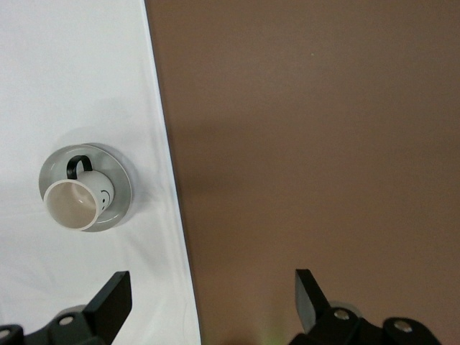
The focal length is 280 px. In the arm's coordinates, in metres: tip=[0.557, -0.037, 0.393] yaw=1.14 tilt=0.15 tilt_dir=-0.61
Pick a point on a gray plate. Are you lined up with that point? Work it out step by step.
Gray plate: pixel (120, 181)
Spot straight below the gripper: (229, 152)
Offset right in the image ≈ -0.218 m
Offset up in the image ≈ -0.054 m
Image right, in the arm's axes = (cos(yaw), sin(yaw)) = (cos(1.14), sin(1.14)) = (0.418, 0.909)
Image up, in the arm's axes = (-sin(yaw), cos(yaw)) = (-0.909, 0.418)
Move = offset right · image right + offset up · image up = -0.218 · (0.418, 0.909) + (-0.054) · (-0.909, 0.418) = (-0.042, -0.221) m
Goal = tip + move = (0.557, -0.037) + (-0.042, -0.221) = (0.515, -0.258) m
Distance to move = √((-0.042)² + (-0.221)²) = 0.225 m
Lined up (within 0.02 m)? 0.225 ≥ 0.02, so no
